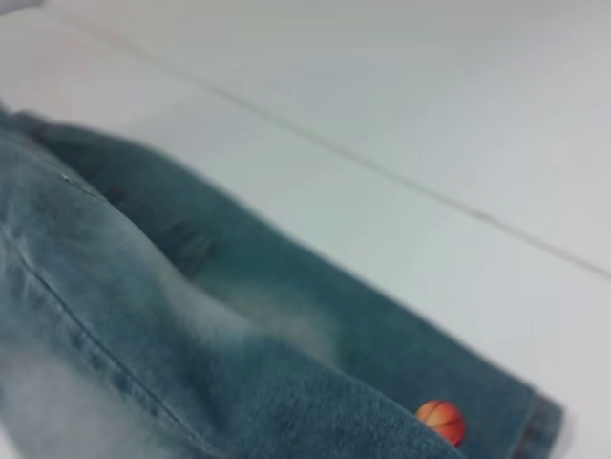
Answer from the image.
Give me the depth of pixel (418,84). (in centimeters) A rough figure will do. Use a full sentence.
The depth of pixel (418,84) is 62 centimeters.
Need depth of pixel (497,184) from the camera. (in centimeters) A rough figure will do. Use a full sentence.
The range from the camera to pixel (497,184) is 49 centimeters.
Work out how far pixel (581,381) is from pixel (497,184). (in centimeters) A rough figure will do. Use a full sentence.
distance from pixel (581,381) to pixel (497,184) is roughly 19 centimeters
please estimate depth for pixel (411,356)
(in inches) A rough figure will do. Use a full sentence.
Pixel (411,356) appears at a camera distance of 14 inches.
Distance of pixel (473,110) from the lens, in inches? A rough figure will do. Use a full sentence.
In camera coordinates, pixel (473,110) has a depth of 23 inches.
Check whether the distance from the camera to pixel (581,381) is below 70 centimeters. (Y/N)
Y
